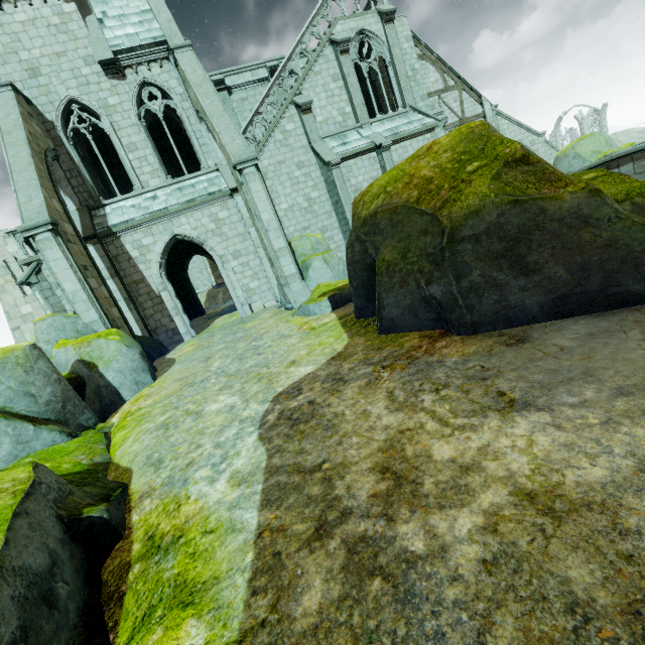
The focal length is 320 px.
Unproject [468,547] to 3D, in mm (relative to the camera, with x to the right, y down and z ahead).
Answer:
(958, 1481, 2121)

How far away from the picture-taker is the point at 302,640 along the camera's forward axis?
1975 millimetres

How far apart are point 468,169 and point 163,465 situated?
23.4 ft

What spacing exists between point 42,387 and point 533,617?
8999 millimetres

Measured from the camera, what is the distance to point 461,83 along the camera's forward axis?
2341 centimetres

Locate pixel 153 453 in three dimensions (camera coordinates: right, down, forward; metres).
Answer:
(-2.74, 2.12, 5.24)

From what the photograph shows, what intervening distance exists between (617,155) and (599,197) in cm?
1577

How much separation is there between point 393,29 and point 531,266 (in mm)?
20392

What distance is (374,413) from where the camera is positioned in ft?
13.0

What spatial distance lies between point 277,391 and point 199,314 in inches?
884

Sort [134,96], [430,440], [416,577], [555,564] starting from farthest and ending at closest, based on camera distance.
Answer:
[134,96], [430,440], [416,577], [555,564]

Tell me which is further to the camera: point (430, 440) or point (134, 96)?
point (134, 96)

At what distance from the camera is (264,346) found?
29.9 ft

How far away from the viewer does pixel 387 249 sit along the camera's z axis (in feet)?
21.5

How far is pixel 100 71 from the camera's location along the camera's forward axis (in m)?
14.1

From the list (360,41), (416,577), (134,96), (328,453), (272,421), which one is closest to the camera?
(416,577)

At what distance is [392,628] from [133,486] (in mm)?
4244

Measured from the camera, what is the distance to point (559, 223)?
4.57 m

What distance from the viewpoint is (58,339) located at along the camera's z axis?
33.7ft

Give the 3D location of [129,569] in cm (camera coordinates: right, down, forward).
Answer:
(-197, 253, 330)

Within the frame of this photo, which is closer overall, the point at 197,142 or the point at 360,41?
the point at 197,142

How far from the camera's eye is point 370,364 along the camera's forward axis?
5.36 m

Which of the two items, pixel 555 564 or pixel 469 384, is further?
pixel 469 384
